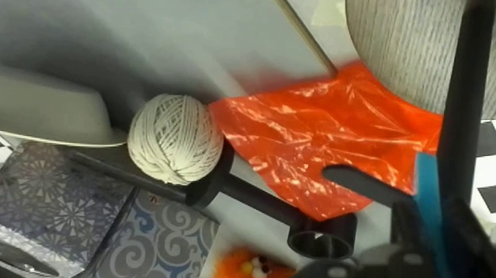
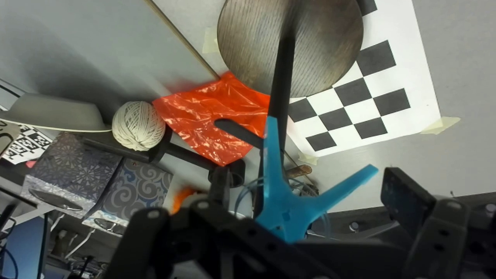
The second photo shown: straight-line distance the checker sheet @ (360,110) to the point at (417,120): 8.1 cm.
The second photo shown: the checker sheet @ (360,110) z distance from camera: 40.7 cm.
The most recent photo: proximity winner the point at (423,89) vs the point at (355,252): The point at (355,252).
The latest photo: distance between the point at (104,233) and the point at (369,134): 410.4 cm.
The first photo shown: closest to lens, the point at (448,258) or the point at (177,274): The point at (448,258).
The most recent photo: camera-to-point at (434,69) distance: 34.2 cm.
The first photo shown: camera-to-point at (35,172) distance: 54.6 cm.
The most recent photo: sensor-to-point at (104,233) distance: 374.7 cm.
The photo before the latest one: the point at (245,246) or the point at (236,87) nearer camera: The point at (236,87).
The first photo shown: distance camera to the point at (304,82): 43.0 cm.
